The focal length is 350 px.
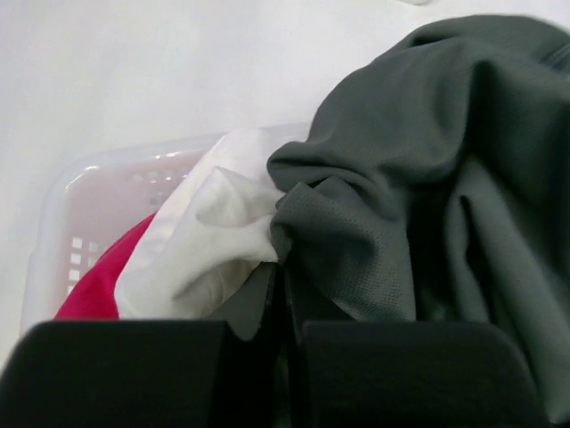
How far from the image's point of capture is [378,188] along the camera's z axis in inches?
4.53

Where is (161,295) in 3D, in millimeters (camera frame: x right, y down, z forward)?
(-43, 27, 118)

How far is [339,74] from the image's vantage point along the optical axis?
371 mm

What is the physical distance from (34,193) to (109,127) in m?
0.096

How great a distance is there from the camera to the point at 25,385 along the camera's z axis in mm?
31

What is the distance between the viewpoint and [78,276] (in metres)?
0.208

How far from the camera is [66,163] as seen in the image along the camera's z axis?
1.123 feet

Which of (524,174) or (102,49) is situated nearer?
(524,174)

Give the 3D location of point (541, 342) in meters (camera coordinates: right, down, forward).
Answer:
(0.082, 0.040, 0.111)

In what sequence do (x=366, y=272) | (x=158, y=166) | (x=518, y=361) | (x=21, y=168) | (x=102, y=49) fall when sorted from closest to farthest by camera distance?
(x=518, y=361) → (x=366, y=272) → (x=158, y=166) → (x=21, y=168) → (x=102, y=49)

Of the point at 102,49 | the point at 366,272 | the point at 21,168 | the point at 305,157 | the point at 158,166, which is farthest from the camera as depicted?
the point at 102,49

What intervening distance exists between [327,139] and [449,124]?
0.043 m

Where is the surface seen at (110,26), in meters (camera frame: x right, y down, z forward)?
(-0.206, -0.224, 0.402)

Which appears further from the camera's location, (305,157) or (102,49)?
(102,49)

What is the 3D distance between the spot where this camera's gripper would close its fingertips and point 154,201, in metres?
0.129

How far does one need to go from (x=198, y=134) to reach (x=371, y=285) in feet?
0.948

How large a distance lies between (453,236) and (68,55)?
0.448 meters

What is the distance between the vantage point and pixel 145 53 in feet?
1.270

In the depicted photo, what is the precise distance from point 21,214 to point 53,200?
6.19 inches

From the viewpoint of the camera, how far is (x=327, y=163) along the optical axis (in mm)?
127

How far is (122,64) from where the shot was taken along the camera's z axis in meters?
0.383

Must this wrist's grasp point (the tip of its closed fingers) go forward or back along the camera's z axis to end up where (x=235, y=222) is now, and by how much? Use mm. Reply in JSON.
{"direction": "back", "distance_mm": 19}

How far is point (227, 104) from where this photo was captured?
1.185 ft

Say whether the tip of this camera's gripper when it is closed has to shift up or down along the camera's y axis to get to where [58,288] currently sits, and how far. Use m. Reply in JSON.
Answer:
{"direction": "down", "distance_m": 0.022}

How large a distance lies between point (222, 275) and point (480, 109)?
0.367ft

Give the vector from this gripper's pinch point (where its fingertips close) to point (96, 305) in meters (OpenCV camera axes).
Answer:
(-0.087, 0.022, 0.012)

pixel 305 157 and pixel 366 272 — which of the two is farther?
pixel 305 157
